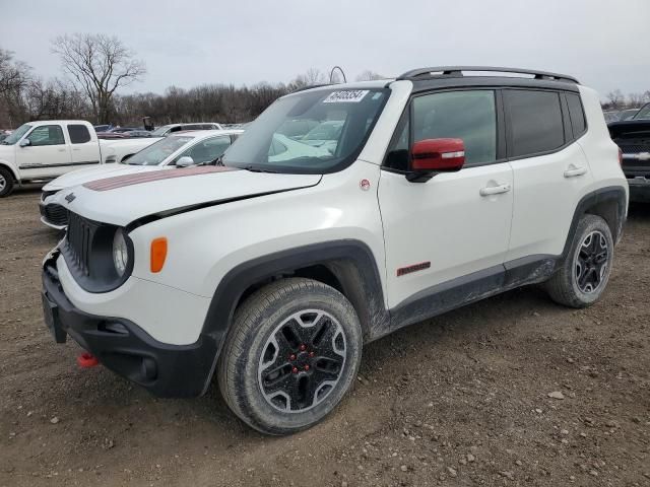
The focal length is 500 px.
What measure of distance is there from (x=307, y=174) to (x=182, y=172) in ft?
2.47

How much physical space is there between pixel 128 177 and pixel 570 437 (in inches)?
109

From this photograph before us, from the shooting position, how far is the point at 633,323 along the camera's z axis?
12.3 ft

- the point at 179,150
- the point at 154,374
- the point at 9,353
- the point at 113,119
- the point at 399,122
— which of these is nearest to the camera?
the point at 154,374

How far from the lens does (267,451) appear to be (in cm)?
243

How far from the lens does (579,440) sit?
96.1 inches

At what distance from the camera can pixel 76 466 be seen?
93.3 inches

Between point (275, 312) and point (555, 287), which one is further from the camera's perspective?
point (555, 287)

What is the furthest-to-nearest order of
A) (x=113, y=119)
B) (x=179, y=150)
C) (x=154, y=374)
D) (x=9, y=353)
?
(x=113, y=119)
(x=179, y=150)
(x=9, y=353)
(x=154, y=374)

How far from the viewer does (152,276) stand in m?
2.08

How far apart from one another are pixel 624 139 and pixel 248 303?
6.55 m

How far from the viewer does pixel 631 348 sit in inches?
133

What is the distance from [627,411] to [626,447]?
0.35 metres

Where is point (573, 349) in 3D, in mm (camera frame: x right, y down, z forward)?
(1699, 726, 3389)

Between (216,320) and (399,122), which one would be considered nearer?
(216,320)

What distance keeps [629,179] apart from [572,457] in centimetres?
552

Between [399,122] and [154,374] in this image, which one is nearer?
[154,374]

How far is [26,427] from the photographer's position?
267 cm

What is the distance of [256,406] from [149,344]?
60cm

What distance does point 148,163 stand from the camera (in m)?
7.63

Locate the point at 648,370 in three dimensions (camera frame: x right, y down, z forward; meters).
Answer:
(2.02, 0.79, 3.09)

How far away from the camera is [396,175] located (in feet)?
8.84

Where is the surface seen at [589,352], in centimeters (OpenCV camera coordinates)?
(179, 74, 334)
